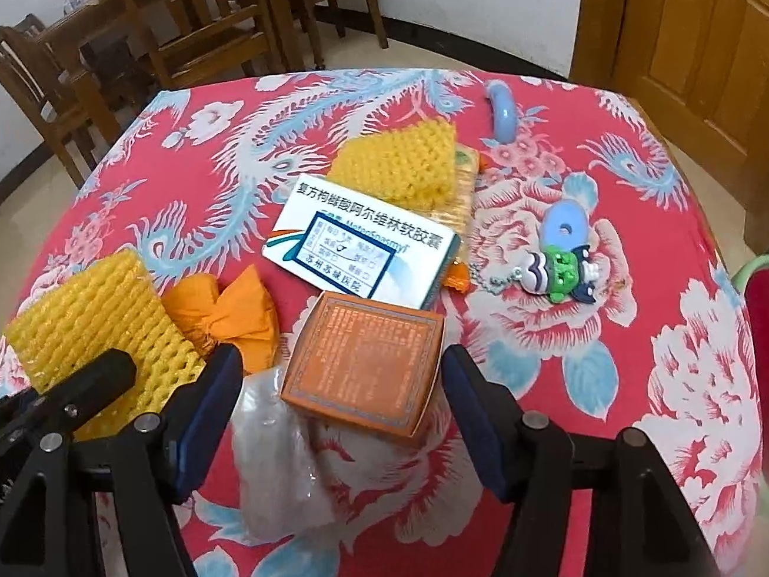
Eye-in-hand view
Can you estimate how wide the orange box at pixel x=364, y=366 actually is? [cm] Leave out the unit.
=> 5.0
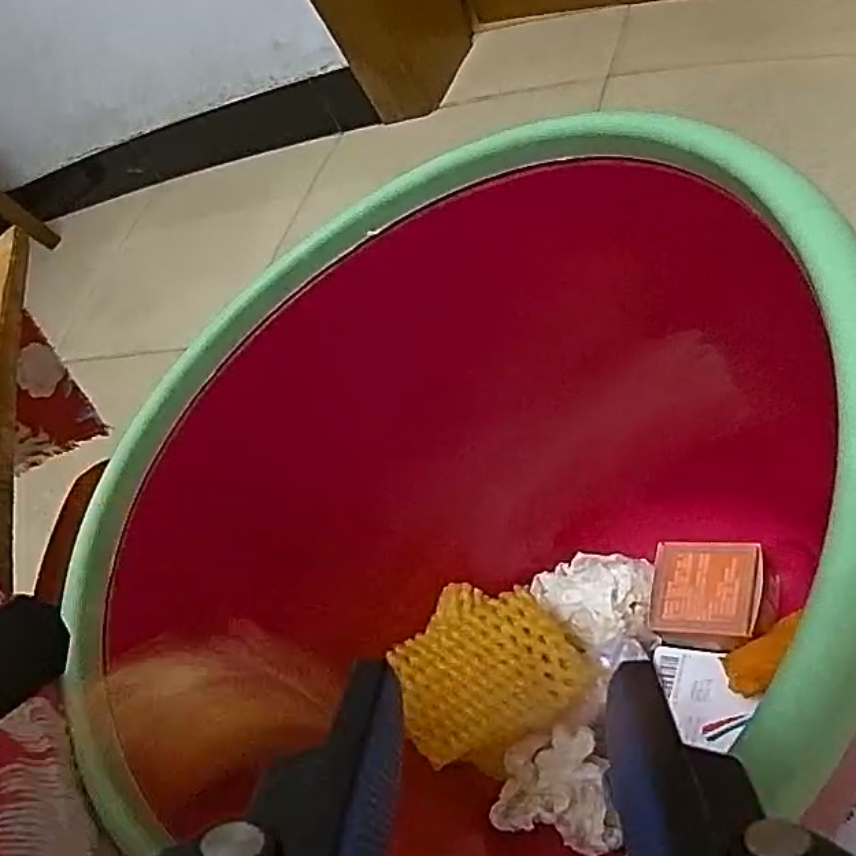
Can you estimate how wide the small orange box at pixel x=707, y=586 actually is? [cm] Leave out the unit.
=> 5.2
